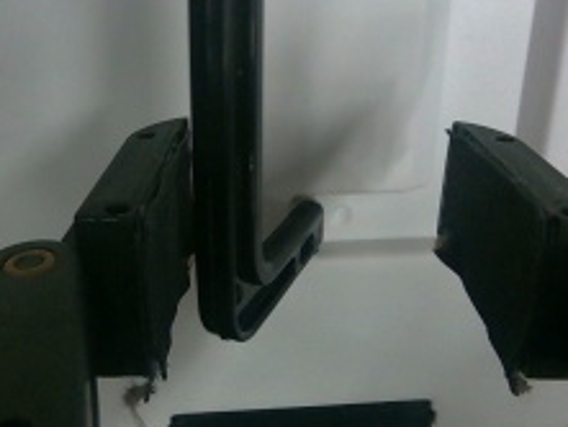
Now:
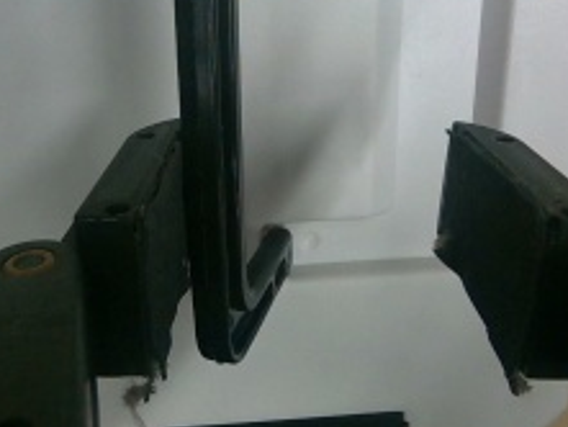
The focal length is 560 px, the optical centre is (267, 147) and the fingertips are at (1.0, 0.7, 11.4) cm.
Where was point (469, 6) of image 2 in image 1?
out of view
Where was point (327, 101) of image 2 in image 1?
[366, 72]
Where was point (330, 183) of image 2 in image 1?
[366, 155]
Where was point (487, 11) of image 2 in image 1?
out of view
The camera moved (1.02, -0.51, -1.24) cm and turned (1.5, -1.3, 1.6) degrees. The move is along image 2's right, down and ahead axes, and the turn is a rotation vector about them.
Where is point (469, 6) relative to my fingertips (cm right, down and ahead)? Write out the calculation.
In image 1: out of view, so can't triangulate
Estimated depth ≈ 13.4 cm
Right of the camera = (x - centre x) · depth / focal length = (469 - 267) · 13.4 / 560 = 4.8 cm
Down from the camera = (y - centre y) · depth / focal length = (6 - 147) · 13.4 / 560 = -3.4 cm
From the fingertips = (right, down, depth) - fingertips = (4.8, -3.4, 13.4) - (1.0, 0.7, 11.4) = (3.8, -4.1, 2.0) cm
Would closing now pinch that exact spot? no
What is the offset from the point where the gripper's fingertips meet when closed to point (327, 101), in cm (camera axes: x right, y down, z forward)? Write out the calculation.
In image 1: (366, 72)
Lens distortion: small
Without the rotation = (366, 72) rotated by (-1.5, 1.3, -1.6) degrees = (377, 84)
Parallax in x = 377 - 327 = 50 px
Pixels from centre = 377 - 267 = 110 px
Depth = (focal length · move right - pixels from centre · move ahead) / parallax = (560 · 1.02 - 110 · (-1.24)) / 50 = (571.2 - (-136.4)) / 50 = 707.6 / 50 = 14.2 cm
Right of the camera = (x - centre x) · depth / focal length = (327 - 267) · 14.2 / 560 = 1.5 cm
Down from the camera = (y - centre y) · depth / focal length = (101 - 147) · 14.2 / 560 = -1.2 cm
From the fingertips = (right, down, depth) - fingertips = (1.5, -1.2, 14.2) - (1.0, 0.7, 11.4) = (0.5, -1.9, 2.8) cm
Would closing now pinch that exact spot? no
